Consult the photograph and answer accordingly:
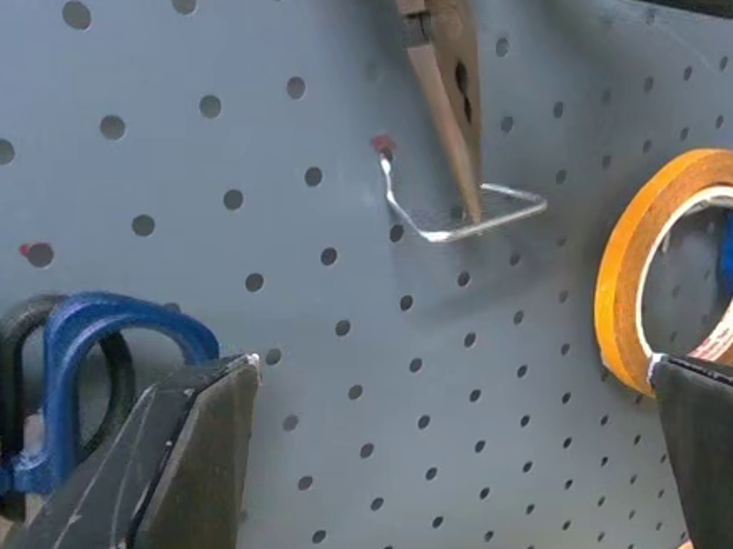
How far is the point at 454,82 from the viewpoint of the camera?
0.574 ft

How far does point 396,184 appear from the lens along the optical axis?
0.203 meters

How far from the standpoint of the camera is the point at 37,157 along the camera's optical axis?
153 mm

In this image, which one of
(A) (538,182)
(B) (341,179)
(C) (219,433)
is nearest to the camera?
(C) (219,433)

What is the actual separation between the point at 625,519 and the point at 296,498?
0.656 ft

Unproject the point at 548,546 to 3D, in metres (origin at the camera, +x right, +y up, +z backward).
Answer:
(0.086, -0.128, -0.298)

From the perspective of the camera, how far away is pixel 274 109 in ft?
0.584

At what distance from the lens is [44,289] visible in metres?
0.160

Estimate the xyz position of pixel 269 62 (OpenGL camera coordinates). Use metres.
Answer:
(-0.025, 0.054, -0.174)

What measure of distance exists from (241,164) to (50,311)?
0.060 meters

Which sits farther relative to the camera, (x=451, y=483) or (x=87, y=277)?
(x=451, y=483)

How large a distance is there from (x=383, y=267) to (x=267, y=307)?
40mm

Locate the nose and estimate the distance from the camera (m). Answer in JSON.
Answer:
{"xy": [453, 102], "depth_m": 0.176}

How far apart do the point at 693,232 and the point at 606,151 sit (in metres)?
0.070

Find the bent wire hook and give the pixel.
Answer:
[438,234]

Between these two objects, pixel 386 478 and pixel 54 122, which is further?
pixel 386 478

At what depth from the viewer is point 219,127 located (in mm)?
172

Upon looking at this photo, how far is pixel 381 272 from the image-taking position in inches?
8.25

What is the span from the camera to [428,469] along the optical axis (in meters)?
0.244
